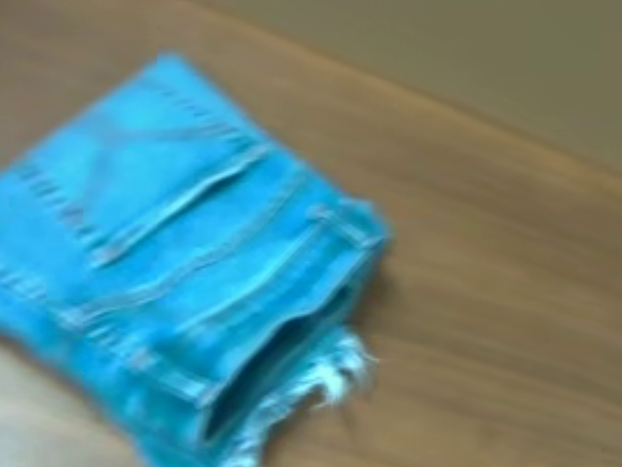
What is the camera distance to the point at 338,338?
1.599ft

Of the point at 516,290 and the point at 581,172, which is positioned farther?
the point at 581,172

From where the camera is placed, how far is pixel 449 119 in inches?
25.69

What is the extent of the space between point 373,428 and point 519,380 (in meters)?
0.117

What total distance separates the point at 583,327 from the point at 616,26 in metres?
0.231

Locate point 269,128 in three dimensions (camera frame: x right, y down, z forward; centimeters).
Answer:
(-2.9, -8.2, 61.2)

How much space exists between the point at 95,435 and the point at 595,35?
0.445m

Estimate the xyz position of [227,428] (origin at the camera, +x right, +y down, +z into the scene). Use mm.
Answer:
(-44, 109, 431)

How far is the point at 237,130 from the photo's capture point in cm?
54.9

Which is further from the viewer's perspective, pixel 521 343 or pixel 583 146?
pixel 583 146

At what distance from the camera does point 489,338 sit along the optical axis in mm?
541

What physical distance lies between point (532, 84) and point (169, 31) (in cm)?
29.9

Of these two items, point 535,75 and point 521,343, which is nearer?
point 521,343

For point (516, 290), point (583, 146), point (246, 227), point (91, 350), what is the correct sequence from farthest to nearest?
point (583, 146) → point (516, 290) → point (246, 227) → point (91, 350)

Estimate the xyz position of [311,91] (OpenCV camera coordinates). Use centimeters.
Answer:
(0.3, -11.7, 63.9)

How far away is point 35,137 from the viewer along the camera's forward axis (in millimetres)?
570

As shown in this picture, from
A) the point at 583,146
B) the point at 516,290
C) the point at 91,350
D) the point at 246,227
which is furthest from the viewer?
the point at 583,146

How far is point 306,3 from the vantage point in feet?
2.072

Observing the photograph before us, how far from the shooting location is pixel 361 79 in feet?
2.159

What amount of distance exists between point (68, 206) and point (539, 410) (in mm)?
338

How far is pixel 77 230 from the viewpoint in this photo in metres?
0.478

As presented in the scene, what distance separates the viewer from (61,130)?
0.523m

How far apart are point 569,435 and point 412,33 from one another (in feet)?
1.118
